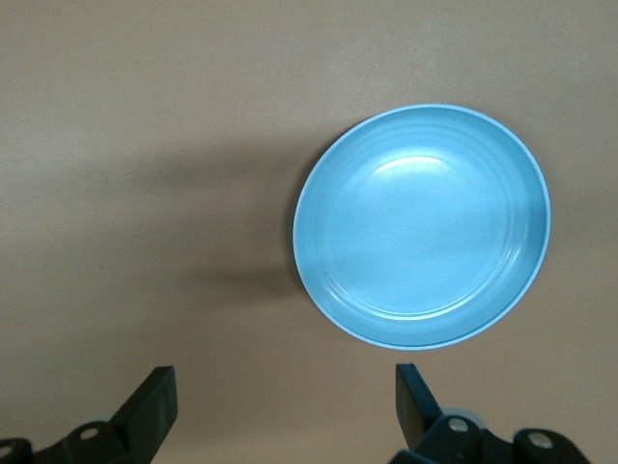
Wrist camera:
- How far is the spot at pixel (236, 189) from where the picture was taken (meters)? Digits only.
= 0.304
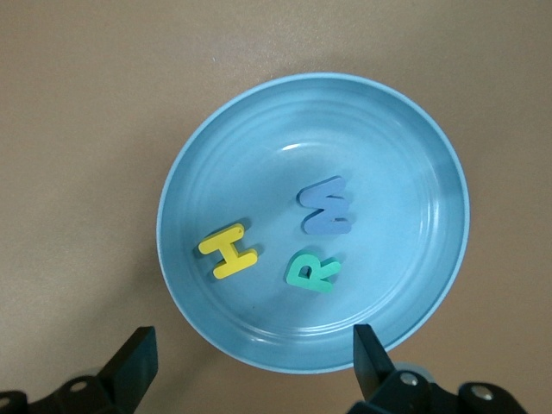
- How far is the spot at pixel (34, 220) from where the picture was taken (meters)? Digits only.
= 0.215
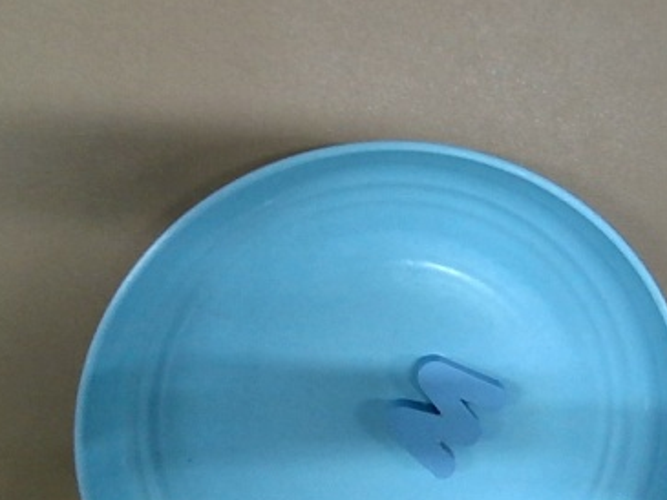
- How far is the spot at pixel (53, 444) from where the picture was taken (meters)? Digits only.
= 0.254
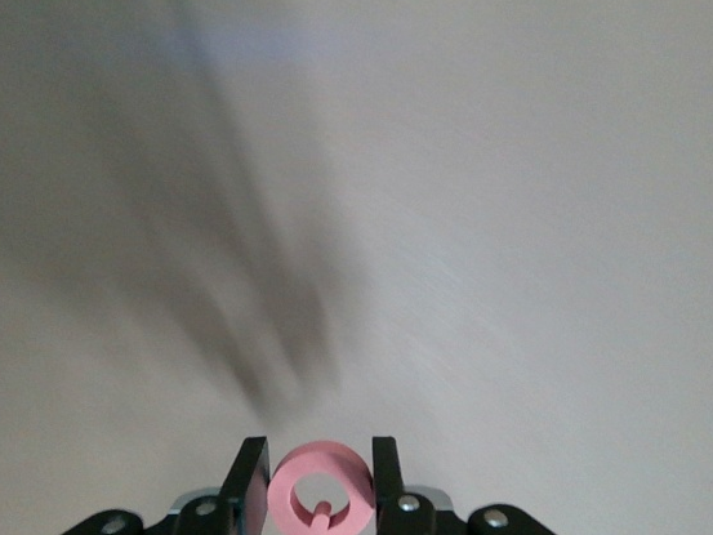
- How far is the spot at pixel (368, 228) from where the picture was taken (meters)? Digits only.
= 0.192
